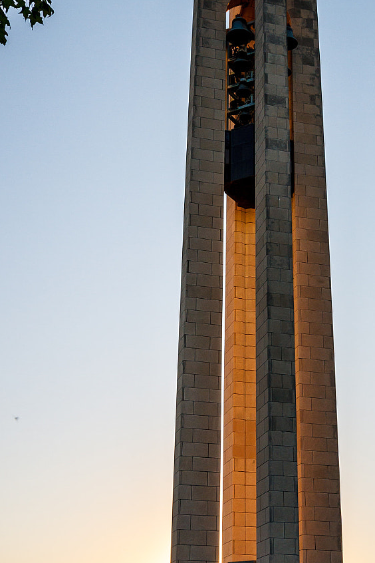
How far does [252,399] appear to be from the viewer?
3241 centimetres

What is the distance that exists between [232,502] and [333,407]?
17.3 ft

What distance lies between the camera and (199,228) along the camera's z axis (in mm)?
32559

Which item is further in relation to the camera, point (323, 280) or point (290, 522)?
point (323, 280)

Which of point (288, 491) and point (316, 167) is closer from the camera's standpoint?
point (288, 491)

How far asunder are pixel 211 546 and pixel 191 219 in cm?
1236

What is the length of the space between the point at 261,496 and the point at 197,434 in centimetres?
335

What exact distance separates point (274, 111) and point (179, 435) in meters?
13.3

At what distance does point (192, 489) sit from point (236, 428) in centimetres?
352

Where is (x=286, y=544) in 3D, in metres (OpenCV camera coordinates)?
(3.26, 8.62, 26.84)

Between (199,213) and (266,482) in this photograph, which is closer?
(266,482)

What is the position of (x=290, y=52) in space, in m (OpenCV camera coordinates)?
(4.61, -10.16, 35.95)

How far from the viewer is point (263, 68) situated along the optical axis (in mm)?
33264

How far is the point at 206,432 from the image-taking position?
98.3 feet

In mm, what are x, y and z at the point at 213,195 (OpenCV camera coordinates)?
(1055, -3466, 33061)

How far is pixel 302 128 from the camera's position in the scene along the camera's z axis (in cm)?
3426

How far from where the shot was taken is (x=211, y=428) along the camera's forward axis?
30071mm

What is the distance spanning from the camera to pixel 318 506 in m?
28.6

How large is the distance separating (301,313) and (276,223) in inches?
140

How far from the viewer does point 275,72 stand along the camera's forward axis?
33.2m

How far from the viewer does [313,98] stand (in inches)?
1377
